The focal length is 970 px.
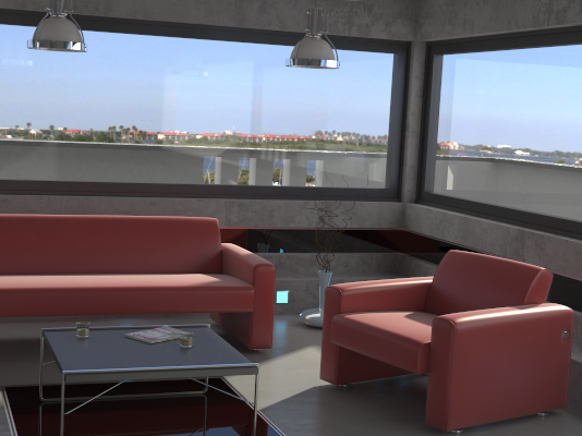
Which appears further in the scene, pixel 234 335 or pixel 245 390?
pixel 234 335

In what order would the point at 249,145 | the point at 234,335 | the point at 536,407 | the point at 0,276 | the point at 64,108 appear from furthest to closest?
the point at 249,145, the point at 64,108, the point at 234,335, the point at 0,276, the point at 536,407

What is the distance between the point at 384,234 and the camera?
29.7 ft

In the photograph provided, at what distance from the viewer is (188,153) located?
8.44 m

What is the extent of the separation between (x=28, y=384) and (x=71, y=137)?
275cm

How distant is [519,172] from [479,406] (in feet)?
8.97

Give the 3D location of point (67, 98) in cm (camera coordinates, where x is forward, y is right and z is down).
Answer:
(801, -187, -100)

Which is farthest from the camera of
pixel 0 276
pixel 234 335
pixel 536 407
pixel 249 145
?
pixel 249 145

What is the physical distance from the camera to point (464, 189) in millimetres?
8449

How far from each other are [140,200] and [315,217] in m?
1.62

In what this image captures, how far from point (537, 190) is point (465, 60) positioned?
1572mm

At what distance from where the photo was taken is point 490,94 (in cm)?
808

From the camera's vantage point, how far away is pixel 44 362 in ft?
21.1

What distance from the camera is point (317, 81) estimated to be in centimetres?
879

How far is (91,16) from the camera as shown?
7935mm

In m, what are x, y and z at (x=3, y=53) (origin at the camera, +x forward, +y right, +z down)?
(7.79, -2.33, -1.33)

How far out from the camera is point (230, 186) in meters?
8.56

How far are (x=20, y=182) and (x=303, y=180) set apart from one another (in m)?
2.53

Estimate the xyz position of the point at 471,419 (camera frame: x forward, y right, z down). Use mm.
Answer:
(5454, 1011, 1128)

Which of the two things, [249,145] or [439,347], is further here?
[249,145]

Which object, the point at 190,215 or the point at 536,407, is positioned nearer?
the point at 536,407

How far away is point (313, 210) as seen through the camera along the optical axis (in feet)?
28.8

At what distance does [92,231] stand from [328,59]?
219 cm
